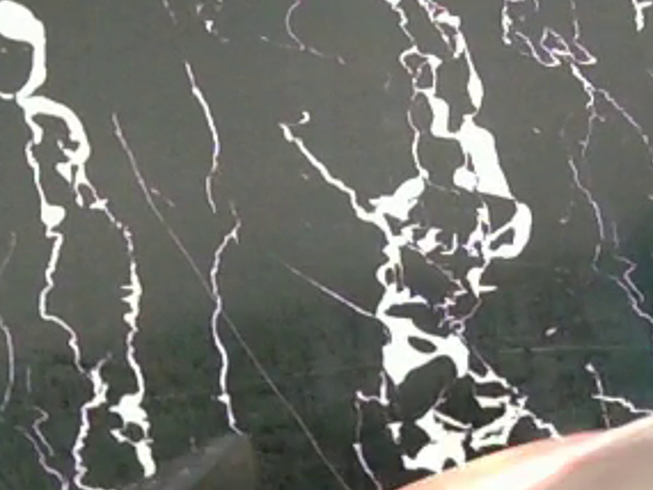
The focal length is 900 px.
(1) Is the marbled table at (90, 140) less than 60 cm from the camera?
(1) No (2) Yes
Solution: (2)
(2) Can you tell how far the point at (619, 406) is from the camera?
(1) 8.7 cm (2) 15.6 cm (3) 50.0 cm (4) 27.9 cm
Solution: (4)
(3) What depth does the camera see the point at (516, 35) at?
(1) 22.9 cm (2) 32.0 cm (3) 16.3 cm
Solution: (2)
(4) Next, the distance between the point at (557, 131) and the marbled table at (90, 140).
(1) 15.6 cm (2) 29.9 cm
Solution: (1)
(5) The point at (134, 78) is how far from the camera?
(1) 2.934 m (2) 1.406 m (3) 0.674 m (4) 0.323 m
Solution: (4)
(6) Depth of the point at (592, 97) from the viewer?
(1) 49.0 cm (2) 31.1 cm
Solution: (2)
